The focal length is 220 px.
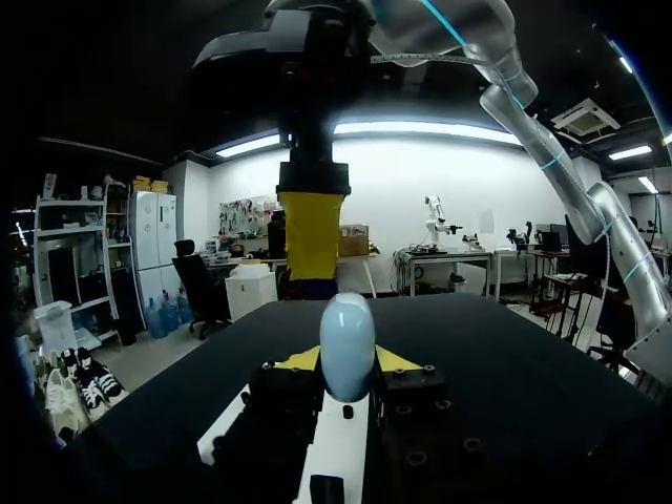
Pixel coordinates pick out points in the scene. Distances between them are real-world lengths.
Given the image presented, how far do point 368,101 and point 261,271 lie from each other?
258.1 cm

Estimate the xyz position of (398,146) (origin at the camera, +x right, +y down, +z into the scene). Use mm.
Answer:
(700, -1756, 2916)

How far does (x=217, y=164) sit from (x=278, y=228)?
2131 mm

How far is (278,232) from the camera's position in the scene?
264.8 cm

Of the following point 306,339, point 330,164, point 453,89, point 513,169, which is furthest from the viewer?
point 513,169

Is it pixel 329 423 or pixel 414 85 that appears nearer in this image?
pixel 329 423

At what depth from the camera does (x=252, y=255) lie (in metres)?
3.028

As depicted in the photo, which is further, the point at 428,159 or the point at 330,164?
the point at 428,159

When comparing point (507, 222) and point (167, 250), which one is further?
point (507, 222)

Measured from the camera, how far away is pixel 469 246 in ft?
7.601

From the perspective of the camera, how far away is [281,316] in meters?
0.538

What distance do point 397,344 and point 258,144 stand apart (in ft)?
10.885

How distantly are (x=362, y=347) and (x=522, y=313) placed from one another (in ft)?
9.753

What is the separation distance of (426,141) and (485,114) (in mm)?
1072

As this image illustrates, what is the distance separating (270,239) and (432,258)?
192.9 centimetres

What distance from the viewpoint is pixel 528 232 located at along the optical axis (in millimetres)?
2315

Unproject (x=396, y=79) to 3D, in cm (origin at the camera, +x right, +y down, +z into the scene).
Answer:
(58.2, -240.0, 208.0)

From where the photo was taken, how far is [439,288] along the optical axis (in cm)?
282.4

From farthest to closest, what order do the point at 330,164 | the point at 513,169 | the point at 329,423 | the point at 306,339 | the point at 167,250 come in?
the point at 513,169, the point at 167,250, the point at 306,339, the point at 329,423, the point at 330,164

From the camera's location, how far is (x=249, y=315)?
550 mm

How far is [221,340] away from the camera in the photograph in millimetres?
382

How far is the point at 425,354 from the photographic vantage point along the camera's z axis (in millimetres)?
319

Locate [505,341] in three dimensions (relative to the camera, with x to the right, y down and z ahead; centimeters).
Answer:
(27.2, 13.7, 30.5)
